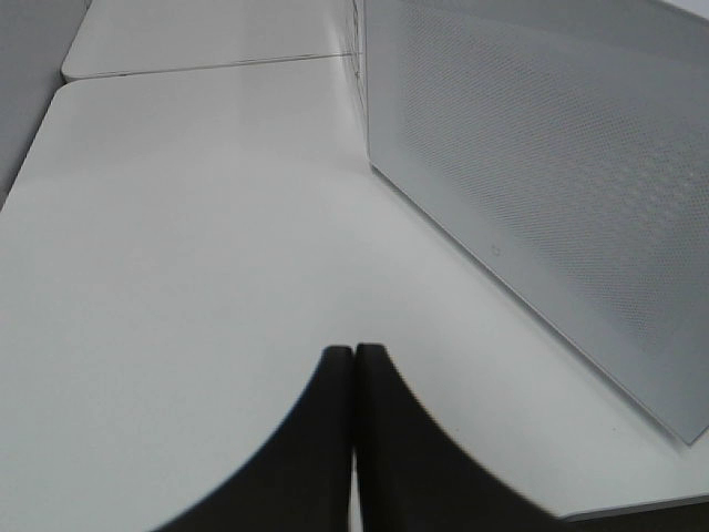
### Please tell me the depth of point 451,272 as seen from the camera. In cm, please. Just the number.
46.2

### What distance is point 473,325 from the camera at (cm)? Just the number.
42.5

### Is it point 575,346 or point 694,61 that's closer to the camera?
point 694,61

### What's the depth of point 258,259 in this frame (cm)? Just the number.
47.9

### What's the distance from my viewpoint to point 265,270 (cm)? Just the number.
47.0

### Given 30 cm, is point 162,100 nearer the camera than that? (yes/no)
no

